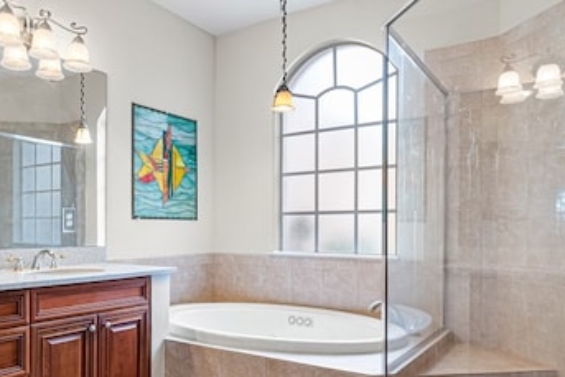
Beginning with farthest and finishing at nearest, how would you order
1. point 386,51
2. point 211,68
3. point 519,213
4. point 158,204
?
point 211,68, point 158,204, point 386,51, point 519,213

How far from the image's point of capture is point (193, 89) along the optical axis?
3625 mm

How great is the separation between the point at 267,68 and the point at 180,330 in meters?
2.03

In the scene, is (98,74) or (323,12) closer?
(98,74)

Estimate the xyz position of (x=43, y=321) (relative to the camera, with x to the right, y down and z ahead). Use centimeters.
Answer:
(-98, 55, 188)

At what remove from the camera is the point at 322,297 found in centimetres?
336

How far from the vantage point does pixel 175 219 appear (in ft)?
11.1

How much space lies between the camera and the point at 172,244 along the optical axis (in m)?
3.35

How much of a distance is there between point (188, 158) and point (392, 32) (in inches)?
66.1

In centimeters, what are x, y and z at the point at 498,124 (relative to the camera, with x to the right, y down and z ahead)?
(87, -26, 219)

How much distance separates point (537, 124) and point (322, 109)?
70.7 inches

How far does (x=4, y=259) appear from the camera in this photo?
2.23m

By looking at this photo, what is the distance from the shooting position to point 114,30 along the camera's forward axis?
9.57 ft

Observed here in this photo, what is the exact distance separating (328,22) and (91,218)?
2070 millimetres

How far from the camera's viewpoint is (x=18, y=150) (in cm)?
233

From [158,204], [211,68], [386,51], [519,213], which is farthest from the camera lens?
[211,68]

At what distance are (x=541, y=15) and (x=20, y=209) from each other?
7.99 feet

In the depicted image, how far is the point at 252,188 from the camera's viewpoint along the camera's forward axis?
3.68 metres

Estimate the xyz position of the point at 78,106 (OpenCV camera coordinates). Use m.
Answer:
(-1.17, -0.47, 2.65)

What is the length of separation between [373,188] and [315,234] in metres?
0.52

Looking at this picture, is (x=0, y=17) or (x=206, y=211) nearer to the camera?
(x=0, y=17)

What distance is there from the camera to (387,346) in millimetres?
2184

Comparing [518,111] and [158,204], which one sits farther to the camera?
[158,204]
